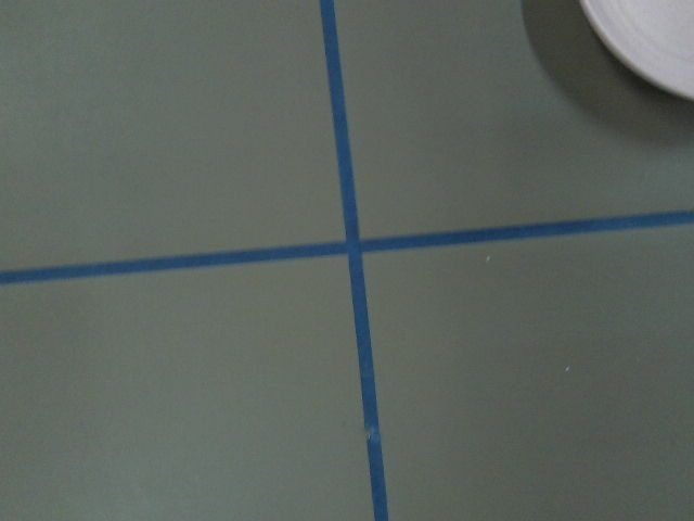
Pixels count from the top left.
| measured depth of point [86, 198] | 35.4cm |
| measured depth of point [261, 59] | 35.3cm |
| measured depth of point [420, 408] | 35.0cm |
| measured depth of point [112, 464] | 35.3cm |
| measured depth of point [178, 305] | 35.2cm |
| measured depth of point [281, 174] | 35.2cm |
